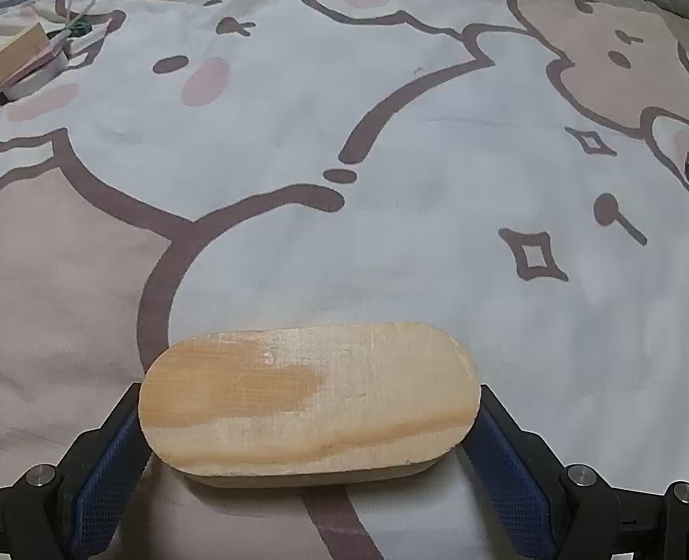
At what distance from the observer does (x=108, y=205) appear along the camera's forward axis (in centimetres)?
15.7

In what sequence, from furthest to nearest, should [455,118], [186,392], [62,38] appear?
[62,38] > [455,118] > [186,392]

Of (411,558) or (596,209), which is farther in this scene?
(596,209)

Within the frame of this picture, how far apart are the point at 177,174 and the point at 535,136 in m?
0.180

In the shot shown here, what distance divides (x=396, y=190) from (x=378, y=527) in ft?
0.411

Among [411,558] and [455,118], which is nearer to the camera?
[411,558]

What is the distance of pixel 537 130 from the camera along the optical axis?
0.200 metres

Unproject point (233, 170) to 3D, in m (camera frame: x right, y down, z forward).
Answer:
(-0.047, -0.047, 0.171)

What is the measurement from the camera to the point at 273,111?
194mm

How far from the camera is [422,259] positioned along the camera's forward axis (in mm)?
150

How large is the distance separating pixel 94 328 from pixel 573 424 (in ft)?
0.551

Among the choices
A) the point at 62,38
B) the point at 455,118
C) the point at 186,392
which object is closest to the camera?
the point at 186,392

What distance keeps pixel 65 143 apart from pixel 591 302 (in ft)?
0.864

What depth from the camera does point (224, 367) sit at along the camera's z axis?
3.84 inches

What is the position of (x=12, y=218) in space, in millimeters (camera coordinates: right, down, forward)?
(-159, -30, 152)

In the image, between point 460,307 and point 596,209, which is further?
point 596,209

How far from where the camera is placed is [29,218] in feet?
0.497

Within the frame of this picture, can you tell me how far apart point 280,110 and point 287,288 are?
0.103 m

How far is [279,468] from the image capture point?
8.6cm

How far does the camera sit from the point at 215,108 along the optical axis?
0.195 meters

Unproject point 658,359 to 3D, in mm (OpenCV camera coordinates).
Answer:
(128, 32, 132)

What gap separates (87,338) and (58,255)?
0.149ft

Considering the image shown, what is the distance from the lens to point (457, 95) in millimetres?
211
